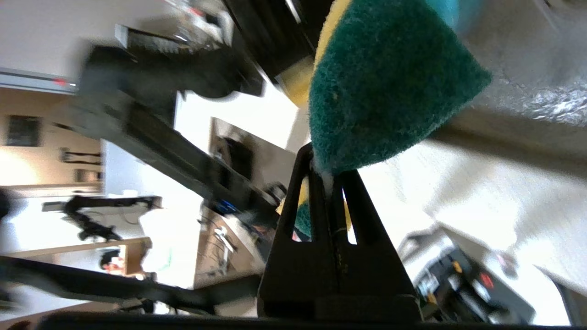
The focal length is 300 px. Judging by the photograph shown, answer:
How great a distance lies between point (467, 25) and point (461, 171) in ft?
1.21

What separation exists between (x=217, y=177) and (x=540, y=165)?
0.48 meters

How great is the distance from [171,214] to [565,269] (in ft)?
5.38

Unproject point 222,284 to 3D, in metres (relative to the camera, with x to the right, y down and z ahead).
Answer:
(-0.079, 0.130, 0.326)

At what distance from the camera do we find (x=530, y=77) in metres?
0.49

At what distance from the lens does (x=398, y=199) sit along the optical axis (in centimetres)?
44.9

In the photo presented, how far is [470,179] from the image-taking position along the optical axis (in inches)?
14.25

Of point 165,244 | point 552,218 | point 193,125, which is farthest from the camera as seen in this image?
point 165,244

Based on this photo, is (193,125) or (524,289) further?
(193,125)

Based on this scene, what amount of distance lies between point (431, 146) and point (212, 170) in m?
0.38

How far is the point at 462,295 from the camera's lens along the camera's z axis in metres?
0.97

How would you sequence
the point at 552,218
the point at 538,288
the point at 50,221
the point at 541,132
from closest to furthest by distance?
the point at 552,218
the point at 541,132
the point at 538,288
the point at 50,221

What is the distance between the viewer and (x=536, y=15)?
1.576 ft

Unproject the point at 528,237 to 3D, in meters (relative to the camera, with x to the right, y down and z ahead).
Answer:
(0.252, 0.075, 0.313)

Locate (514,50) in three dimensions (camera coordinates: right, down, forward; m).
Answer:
(0.384, -0.204, 0.506)

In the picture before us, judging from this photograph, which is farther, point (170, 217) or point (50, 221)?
point (50, 221)

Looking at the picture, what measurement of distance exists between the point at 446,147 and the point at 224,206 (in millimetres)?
407

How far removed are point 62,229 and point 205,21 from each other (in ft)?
8.84

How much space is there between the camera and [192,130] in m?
1.33

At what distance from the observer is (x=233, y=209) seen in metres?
0.61

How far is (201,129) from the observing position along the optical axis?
1.24 metres

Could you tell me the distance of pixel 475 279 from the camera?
0.93 m

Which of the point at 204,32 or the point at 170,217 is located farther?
the point at 170,217
